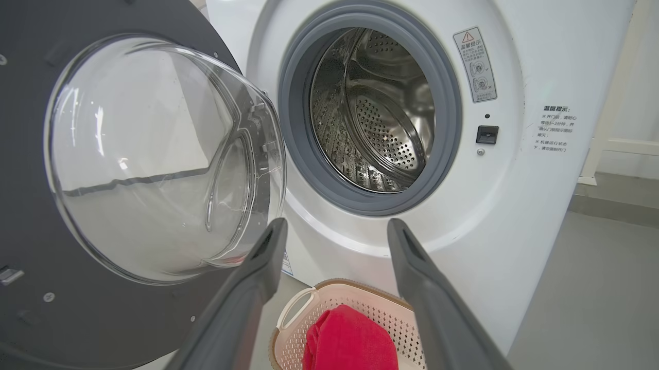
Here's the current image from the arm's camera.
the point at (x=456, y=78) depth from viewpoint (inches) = 12.5
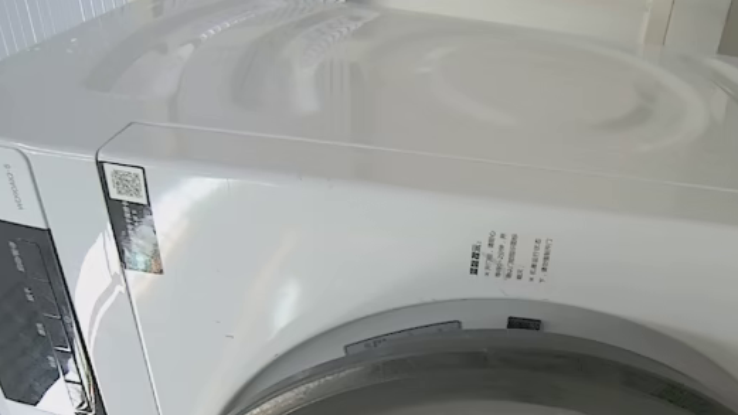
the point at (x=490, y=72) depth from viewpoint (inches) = 28.0
